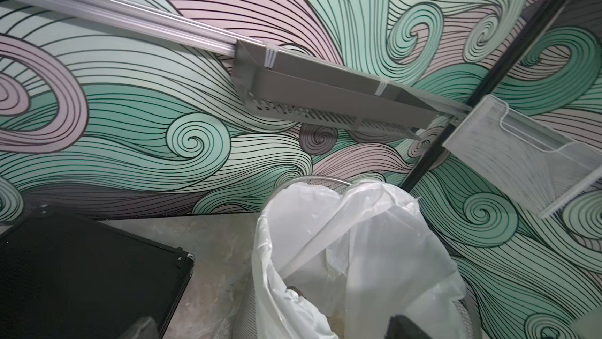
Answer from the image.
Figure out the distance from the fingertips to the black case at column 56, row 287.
Around 0.421 meters, I'd say.
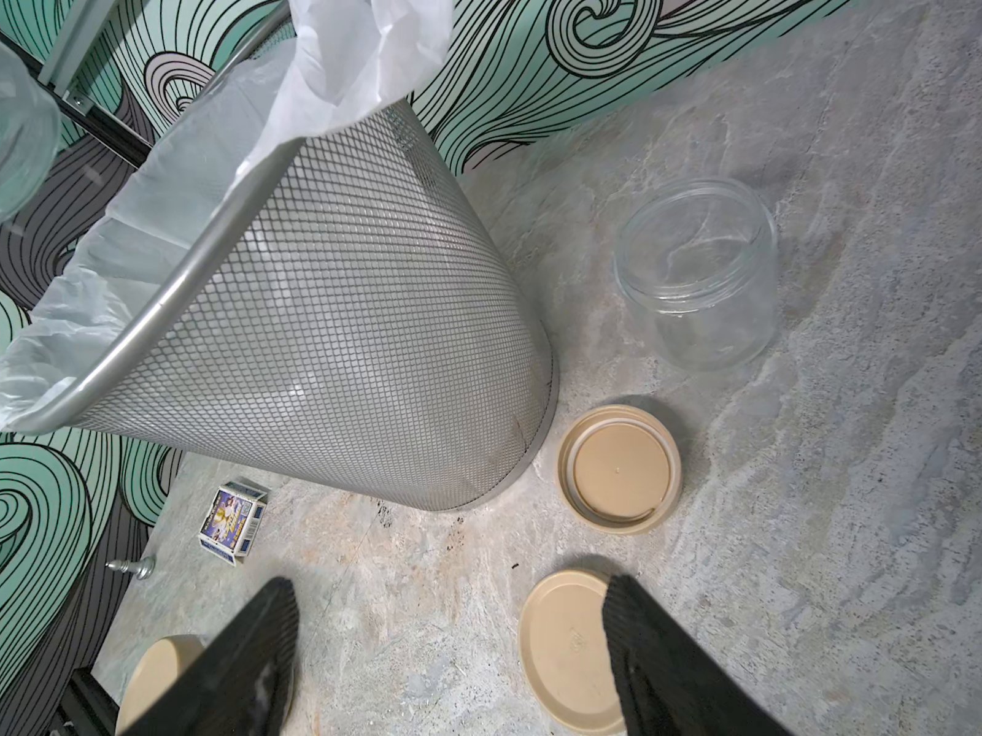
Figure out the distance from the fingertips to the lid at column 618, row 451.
Around 0.240 meters, I'd say.
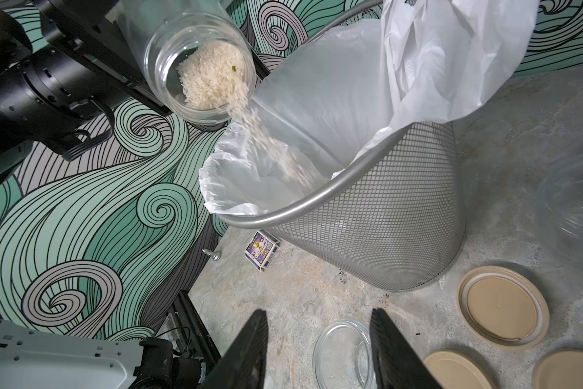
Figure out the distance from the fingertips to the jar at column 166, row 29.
Around 0.208 meters, I'd say.
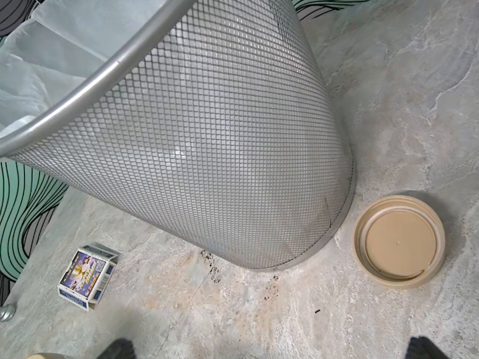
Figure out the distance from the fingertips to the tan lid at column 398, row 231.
Around 0.270 meters, I'd say.
